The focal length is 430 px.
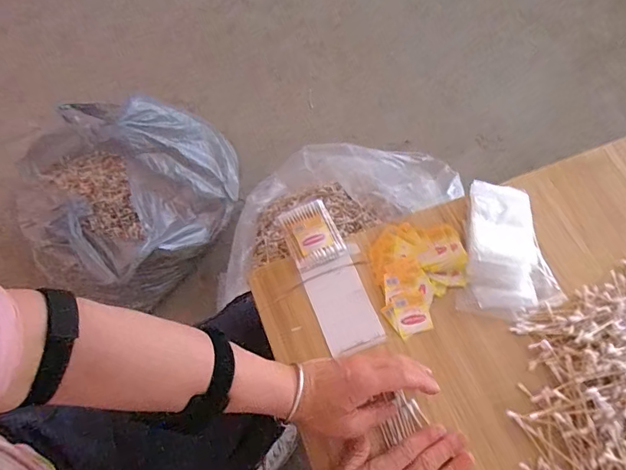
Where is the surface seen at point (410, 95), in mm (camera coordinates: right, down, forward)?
(290, -414, 1283)

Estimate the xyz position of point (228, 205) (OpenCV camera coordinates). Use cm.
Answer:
(-19.2, -6.7, 98.4)

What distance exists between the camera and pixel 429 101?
49.94 inches

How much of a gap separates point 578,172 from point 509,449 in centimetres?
33.6

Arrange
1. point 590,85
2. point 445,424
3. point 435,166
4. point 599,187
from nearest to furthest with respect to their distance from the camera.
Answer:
point 445,424, point 599,187, point 435,166, point 590,85

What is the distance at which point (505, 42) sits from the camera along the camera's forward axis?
53.88 inches

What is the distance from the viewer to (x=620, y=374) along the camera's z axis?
409mm

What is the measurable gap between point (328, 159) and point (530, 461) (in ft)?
2.211

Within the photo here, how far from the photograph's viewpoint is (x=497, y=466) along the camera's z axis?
0.404m

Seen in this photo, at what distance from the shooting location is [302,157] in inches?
36.98

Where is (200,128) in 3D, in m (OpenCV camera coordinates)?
(-0.257, -0.243, 0.985)

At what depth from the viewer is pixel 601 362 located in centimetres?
41.8

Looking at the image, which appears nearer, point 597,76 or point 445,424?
point 445,424

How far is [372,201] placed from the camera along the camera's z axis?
945mm

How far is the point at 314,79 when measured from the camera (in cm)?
130.5

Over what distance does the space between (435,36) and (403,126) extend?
0.368 metres

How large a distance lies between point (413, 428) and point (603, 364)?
19.3cm

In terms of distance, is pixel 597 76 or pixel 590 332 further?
pixel 597 76

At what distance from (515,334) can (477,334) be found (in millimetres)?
39

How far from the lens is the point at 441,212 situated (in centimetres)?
52.1

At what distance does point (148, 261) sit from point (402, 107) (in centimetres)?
83.4

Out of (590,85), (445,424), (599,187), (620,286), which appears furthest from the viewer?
(590,85)

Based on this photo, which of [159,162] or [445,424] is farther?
[159,162]
